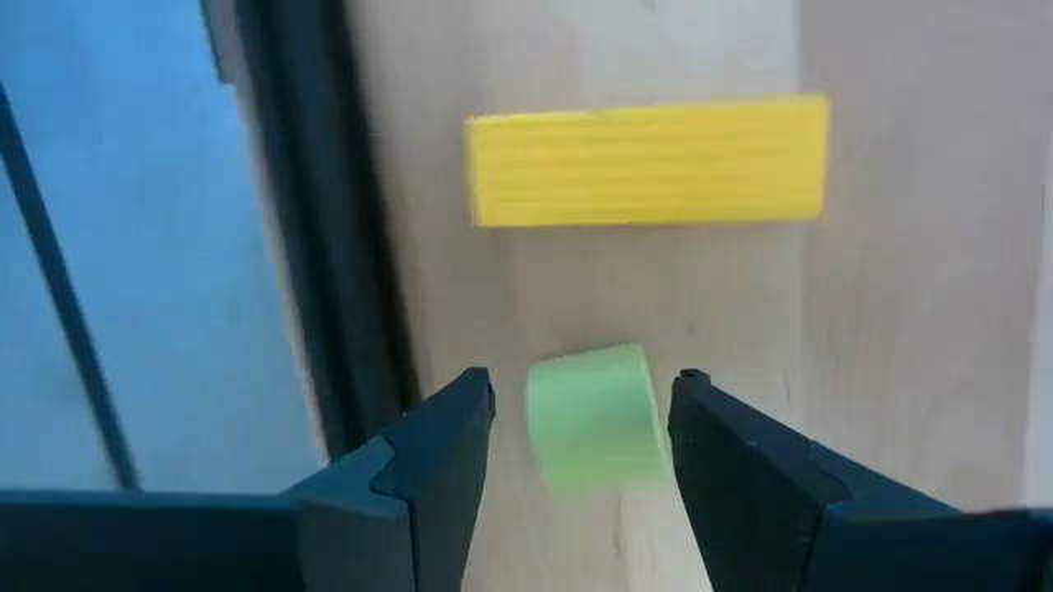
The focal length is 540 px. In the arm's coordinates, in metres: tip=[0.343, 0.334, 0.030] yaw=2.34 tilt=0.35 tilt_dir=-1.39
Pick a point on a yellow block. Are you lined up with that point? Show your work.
Yellow block: pixel (645, 158)
Where the gripper would land: (592, 377)
Error right in the image ~ 0.011 m
Error up in the image ~ 0.048 m
Image right, in the arm's axes = (cos(yaw), sin(yaw)) = (cos(2.34), sin(2.34)) = (-0.696, 0.718)
Image up, in the arm's axes = (-sin(yaw), cos(yaw)) = (-0.718, -0.696)
Move = error right * image right + error up * image up = 0.011 * (-0.696, 0.718) + 0.048 * (-0.718, -0.696) = (-0.042, -0.026) m
New position = tip + move = (0.343, 0.334) + (-0.042, -0.026) = (0.301, 0.308) m
Distance to move = sqrt((-0.042)**2 + (-0.026)**2) = 0.049 m
Lined up (within 0.02 m)? 0.049 >= 0.02, so no
